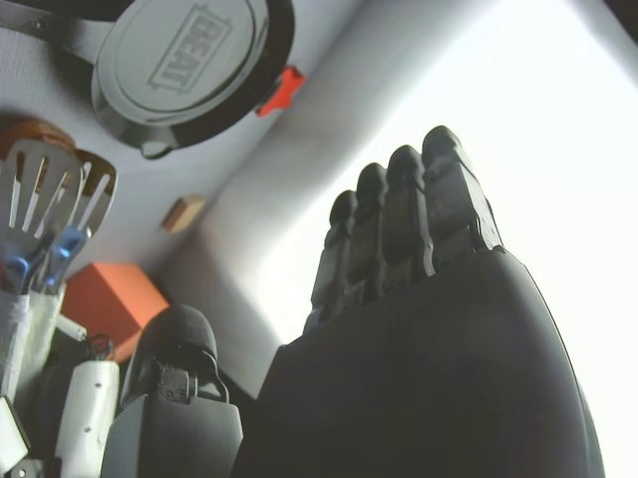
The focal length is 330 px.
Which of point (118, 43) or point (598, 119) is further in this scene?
point (598, 119)

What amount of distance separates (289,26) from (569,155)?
0.996 ft

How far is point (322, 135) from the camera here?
40.7cm

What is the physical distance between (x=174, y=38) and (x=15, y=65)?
8.8 centimetres

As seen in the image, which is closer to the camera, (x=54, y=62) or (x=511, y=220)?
(x=54, y=62)

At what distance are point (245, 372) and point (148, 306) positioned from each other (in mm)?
257

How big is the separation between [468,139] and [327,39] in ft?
0.603

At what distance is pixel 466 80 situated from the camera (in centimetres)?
34.2

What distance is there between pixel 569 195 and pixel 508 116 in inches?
4.39

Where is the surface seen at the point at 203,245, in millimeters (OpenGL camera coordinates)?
(-222, 14, -532)

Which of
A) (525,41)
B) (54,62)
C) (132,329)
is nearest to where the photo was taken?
(54,62)

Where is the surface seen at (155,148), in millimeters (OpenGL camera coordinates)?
(-149, 85, -262)

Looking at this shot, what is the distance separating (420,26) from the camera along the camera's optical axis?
329 mm

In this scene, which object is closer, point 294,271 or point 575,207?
point 575,207

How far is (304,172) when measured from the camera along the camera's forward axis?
43.4cm

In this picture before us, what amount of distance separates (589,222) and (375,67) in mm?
294

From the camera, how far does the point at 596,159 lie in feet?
1.104

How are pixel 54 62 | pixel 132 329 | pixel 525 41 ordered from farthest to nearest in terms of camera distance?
pixel 132 329
pixel 525 41
pixel 54 62

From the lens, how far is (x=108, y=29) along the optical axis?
0.516 ft

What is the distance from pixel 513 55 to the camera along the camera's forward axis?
1.050 feet

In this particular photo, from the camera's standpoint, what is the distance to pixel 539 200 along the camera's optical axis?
0.373 m

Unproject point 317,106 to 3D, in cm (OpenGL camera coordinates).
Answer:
(-2.8, 17.6, -39.0)

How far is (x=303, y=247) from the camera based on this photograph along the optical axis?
19.12 inches
